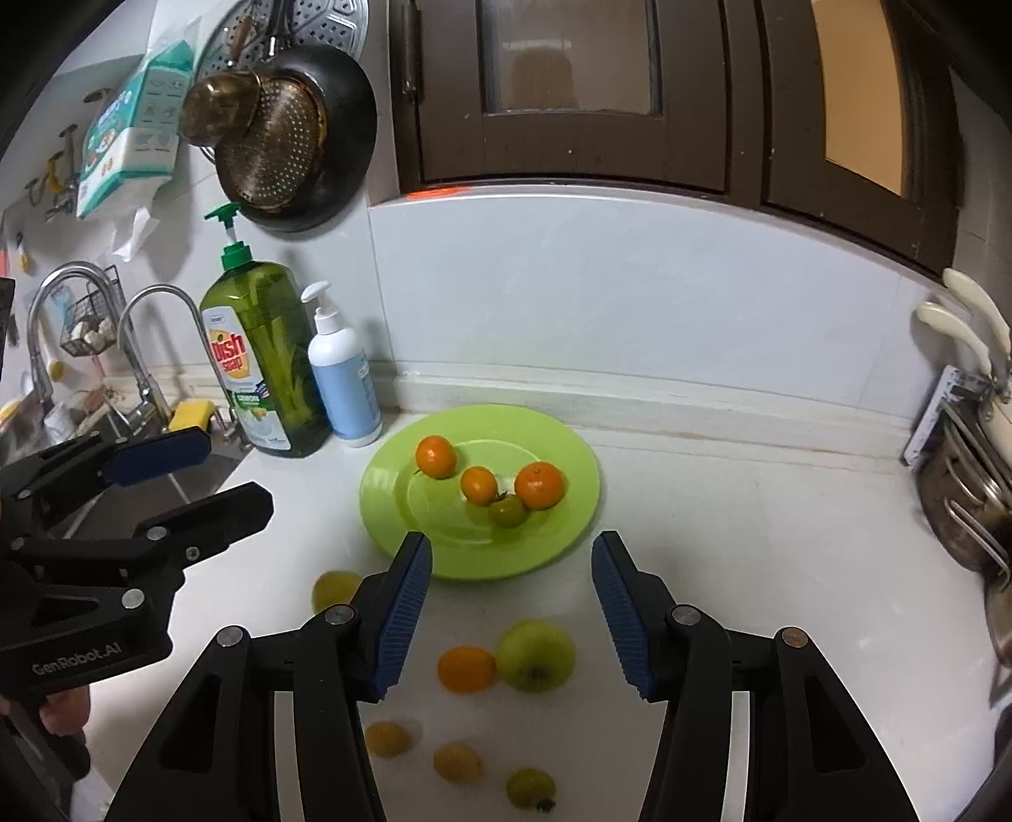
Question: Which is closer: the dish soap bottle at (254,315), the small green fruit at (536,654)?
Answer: The small green fruit.

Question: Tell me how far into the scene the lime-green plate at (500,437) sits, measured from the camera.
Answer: About 416 mm.

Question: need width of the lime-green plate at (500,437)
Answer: About 219 mm.

